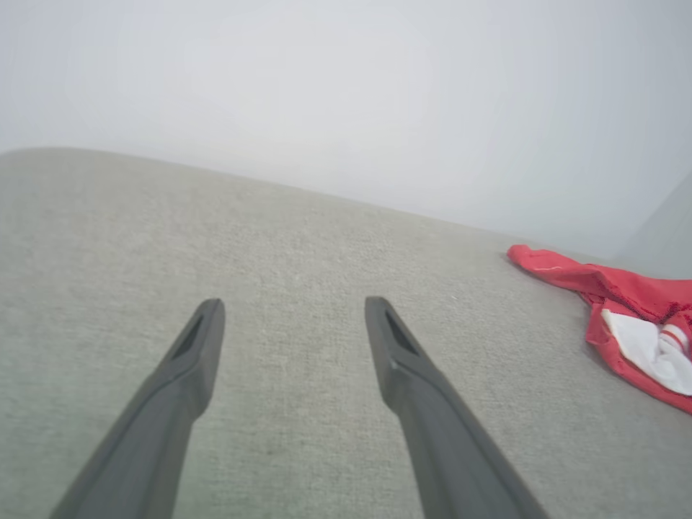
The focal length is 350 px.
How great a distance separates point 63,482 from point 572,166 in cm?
74.3

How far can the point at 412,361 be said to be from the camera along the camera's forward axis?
0.08 m

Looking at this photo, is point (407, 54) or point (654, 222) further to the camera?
point (654, 222)

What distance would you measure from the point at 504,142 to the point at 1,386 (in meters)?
0.65

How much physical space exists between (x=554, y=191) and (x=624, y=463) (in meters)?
0.52

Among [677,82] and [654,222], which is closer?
[677,82]

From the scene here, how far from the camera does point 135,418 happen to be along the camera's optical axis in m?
0.06

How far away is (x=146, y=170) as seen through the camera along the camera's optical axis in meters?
0.35

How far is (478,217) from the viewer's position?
66.6 cm

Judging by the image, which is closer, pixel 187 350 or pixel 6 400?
pixel 187 350

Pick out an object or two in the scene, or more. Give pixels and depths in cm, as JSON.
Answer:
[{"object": "garment", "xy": [656, 325], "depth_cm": 34.4}]

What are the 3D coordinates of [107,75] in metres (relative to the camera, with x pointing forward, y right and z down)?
(0.436, -0.327, -0.255)

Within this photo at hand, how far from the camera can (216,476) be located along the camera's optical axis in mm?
160

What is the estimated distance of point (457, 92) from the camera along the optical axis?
1.699 ft

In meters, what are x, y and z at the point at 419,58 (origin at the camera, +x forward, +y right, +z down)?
(0.479, 0.099, -0.271)

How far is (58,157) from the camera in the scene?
0.33 meters

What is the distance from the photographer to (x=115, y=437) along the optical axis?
5.7 centimetres

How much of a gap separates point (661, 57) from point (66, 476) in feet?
2.60
